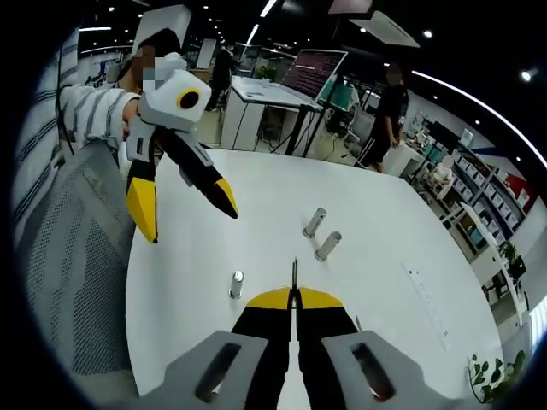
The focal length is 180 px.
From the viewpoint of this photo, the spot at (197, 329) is 17 centimeters away.
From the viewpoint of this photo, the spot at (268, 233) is 33 centimeters away.
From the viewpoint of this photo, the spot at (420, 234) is 52 centimeters away.
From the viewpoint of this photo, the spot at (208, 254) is 26 centimeters away.
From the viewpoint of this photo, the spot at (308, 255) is 32 centimeters away.
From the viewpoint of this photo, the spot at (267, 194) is 41 centimeters away.
